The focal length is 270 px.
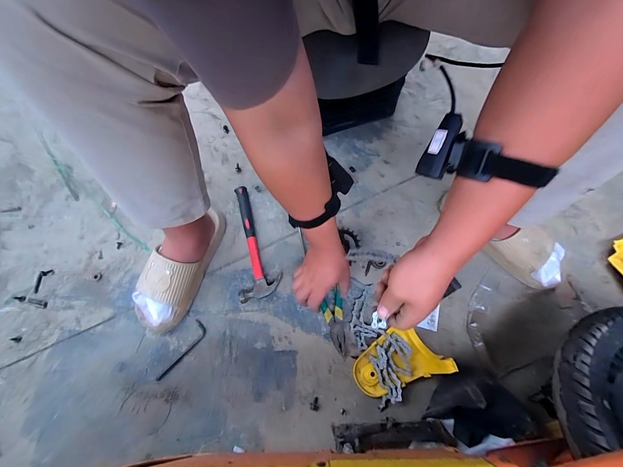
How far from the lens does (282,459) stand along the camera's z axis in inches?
18.46

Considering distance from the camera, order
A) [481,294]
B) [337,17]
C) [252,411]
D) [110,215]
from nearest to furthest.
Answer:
1. [337,17]
2. [252,411]
3. [481,294]
4. [110,215]

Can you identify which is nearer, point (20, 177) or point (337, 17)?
point (337, 17)

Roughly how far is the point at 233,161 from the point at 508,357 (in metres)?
0.76

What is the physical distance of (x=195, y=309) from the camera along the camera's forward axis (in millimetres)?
574

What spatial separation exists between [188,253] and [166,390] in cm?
26.4

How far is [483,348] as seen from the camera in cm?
53.0

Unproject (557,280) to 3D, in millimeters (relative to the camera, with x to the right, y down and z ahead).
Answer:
(496, 94, 542)

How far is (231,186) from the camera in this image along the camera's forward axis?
696 mm

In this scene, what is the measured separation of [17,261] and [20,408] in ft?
1.04

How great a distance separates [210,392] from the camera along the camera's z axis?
51.8cm

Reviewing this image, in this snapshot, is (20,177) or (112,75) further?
(20,177)

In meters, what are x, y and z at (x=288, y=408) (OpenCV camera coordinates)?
(-0.042, 0.327, 0.502)

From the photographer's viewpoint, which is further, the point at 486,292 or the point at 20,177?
the point at 20,177

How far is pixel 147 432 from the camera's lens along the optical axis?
1.622 feet

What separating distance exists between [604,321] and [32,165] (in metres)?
1.29

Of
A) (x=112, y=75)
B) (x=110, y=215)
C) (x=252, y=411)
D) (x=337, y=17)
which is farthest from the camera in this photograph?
(x=110, y=215)

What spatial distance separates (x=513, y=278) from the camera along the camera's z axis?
589mm

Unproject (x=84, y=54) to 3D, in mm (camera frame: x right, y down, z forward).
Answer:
(-171, -136, 202)

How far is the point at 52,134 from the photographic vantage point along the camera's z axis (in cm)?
73.1

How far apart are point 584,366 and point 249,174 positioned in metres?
0.73

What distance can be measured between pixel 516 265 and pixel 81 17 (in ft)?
2.46

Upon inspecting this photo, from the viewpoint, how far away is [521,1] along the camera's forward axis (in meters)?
0.29
